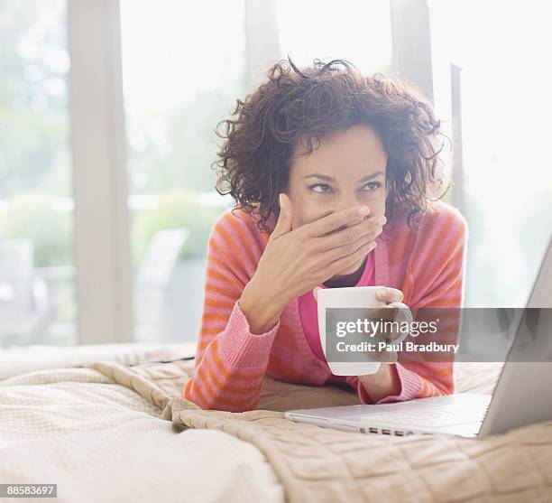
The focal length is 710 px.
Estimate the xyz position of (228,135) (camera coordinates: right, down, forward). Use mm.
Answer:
(-71, -175, 1074)

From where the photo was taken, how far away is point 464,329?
1165 millimetres

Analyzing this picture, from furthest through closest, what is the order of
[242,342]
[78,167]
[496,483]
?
1. [78,167]
2. [242,342]
3. [496,483]

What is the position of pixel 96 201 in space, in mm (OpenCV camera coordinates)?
(-658, -181, 2611)

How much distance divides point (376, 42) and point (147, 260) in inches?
52.1

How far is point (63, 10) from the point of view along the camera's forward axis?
8.61 ft

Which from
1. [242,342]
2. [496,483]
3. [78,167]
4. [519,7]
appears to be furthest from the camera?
[78,167]

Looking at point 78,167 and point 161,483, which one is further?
point 78,167

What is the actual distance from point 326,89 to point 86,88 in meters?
1.84

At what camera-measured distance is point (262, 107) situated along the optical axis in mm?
1016

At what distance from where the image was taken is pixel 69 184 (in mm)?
2656

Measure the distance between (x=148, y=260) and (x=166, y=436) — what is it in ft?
6.40

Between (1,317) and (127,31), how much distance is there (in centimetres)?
113

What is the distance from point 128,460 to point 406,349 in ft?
1.53

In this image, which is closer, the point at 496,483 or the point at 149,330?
the point at 496,483

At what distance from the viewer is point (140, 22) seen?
258 cm

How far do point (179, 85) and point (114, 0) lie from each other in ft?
1.22

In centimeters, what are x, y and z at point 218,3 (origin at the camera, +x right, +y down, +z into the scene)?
(-20, -88, 252)

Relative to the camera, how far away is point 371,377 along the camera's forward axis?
928mm

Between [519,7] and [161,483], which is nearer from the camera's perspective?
[161,483]

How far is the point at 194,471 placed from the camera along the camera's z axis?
60 centimetres

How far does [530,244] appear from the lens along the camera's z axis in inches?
105

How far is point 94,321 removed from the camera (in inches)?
103
